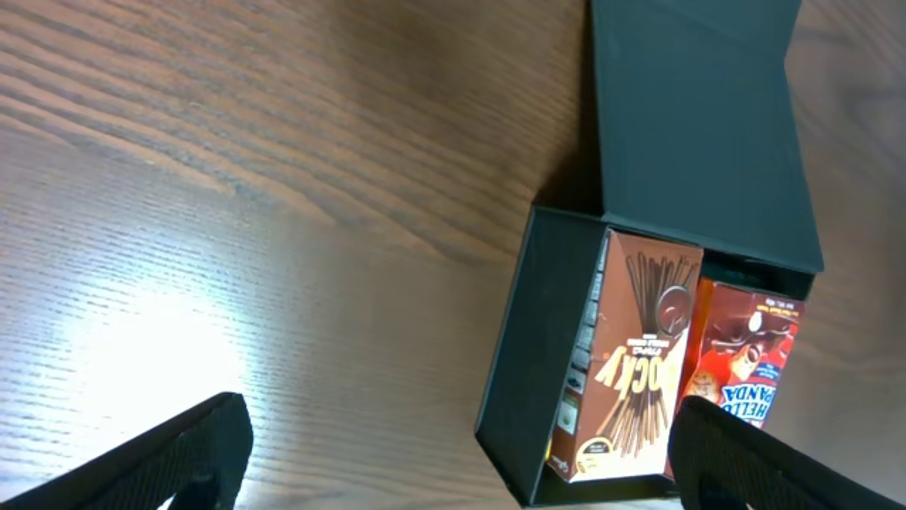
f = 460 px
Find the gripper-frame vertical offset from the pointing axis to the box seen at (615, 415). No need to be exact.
down: 0.13 metres

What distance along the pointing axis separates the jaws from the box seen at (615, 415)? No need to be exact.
0.13 metres

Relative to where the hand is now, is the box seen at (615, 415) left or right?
right

